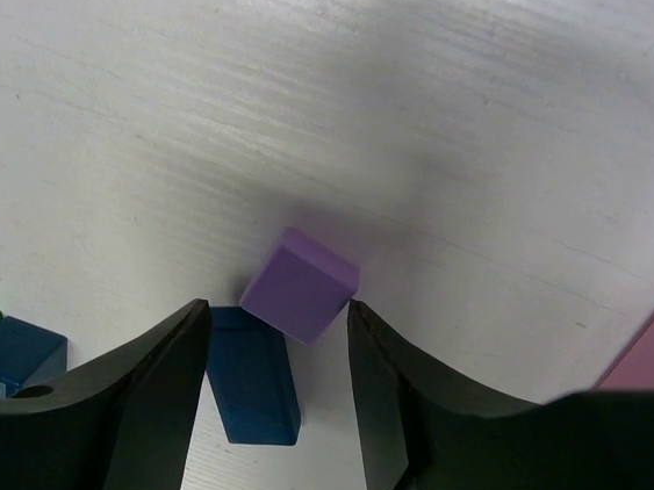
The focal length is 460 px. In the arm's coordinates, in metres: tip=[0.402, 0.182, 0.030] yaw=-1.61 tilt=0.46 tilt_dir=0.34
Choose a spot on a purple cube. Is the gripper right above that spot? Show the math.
Purple cube: pixel (306, 282)
Where the gripper would land: (280, 306)
Gap right in the picture ≈ 0.009 m
Gap up in the picture ≈ 0.009 m
Picture right, in the arm's axes = (cos(yaw), sin(yaw)) = (cos(-1.61), sin(-1.61)) = (-0.039, -0.999)
Picture up, in the arm's axes = (-sin(yaw), cos(yaw)) = (0.999, -0.039)
Move = gap right × picture right + gap up × picture up = 0.009 × (-0.039, -0.999) + 0.009 × (0.999, -0.039) = (0.009, -0.009) m
Goal = tip + move = (0.402, 0.182) + (0.009, -0.009) = (0.411, 0.173) m
Length of the move = √(0.009² + (-0.009)²) = 0.013 m
Lined up (within 0.02 m)? 0.013 < 0.02, so yes
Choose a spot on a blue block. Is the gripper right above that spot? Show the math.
Blue block: pixel (249, 373)
Where the gripper would land: (280, 306)
Gap right in the picture ≈ -0.013 m
Gap up in the picture ≈ -0.033 m
Picture right, in the arm's axes = (cos(yaw), sin(yaw)) = (cos(-1.61), sin(-1.61)) = (-0.039, -0.999)
Picture up, in the arm's axes = (-sin(yaw), cos(yaw)) = (0.999, -0.039)
Move = gap right × picture right + gap up × picture up = -0.013 × (-0.039, -0.999) + (-0.033) × (0.999, -0.039) = (-0.032, 0.014) m
Goal = tip + move = (0.402, 0.182) + (-0.032, 0.014) = (0.370, 0.196) m
Length of the move = √((-0.032)² + 0.014²) = 0.035 m
Lined up (within 0.02 m)? 0.035 ≥ 0.02, so no
